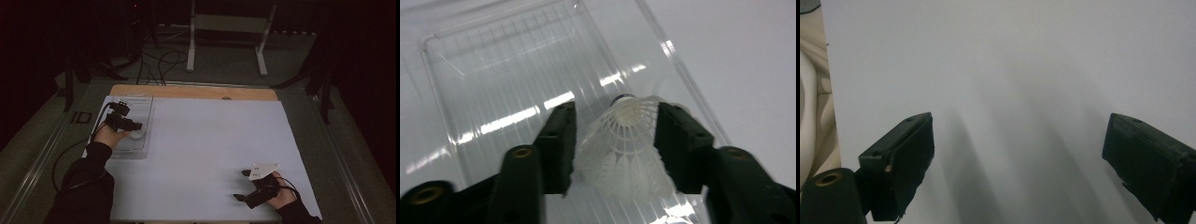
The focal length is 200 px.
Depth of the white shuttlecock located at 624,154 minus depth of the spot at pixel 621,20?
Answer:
-37 mm
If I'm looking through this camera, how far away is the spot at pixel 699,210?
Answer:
162 mm
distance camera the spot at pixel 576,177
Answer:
162 mm
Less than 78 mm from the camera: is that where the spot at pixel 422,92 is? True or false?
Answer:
False
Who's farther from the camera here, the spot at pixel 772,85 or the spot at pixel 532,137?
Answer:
The spot at pixel 772,85
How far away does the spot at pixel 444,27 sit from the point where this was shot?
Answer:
184 mm
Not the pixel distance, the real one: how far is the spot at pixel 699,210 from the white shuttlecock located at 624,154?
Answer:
75 mm
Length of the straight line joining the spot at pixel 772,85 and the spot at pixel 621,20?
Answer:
161 mm
